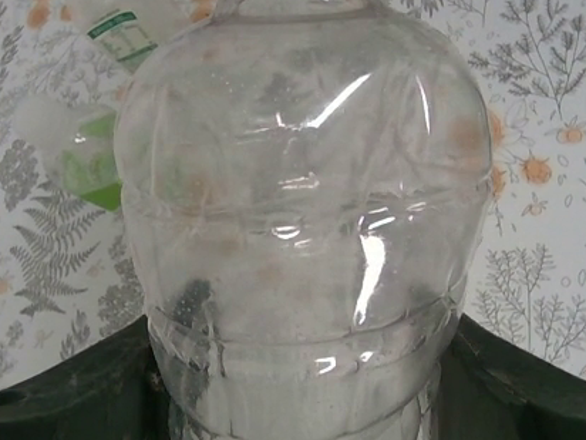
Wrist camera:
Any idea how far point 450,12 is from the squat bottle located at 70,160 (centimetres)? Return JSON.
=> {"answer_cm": 32.5}
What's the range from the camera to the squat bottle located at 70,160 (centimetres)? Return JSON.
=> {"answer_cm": 38.0}
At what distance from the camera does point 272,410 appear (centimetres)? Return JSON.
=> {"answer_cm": 7.9}
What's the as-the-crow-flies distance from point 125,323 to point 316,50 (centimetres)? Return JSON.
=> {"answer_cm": 44.2}
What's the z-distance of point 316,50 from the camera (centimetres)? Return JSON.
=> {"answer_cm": 7.4}
